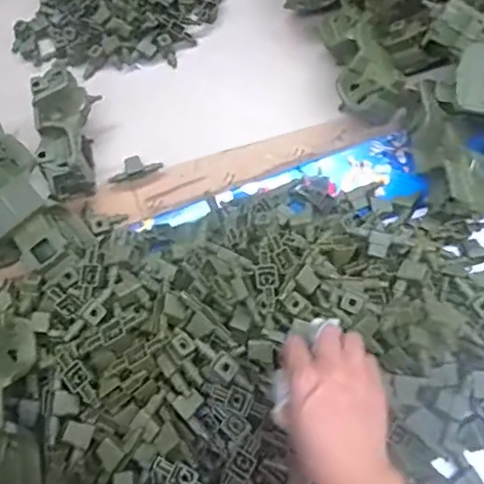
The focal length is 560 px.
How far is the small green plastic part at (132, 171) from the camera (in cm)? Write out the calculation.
Endpoints: (108, 180), (163, 164)
Actual size ≈ 7.1 cm
Apparent size = √((163 - 108)² + (180 - 164)²) = 57 px
Distance = focal length × actual size / apparent size = 560 × 7.1 / 57 = 69.8 cm
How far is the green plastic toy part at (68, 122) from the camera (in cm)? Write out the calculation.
Endpoints: (61, 63), (70, 196)
Actual size ≈ 16.6 cm
Apparent size = √((70 - 61)² + (196 - 63)²) = 133 px
Distance = focal length × actual size / apparent size = 560 × 16.6 / 133 = 69.9 cm
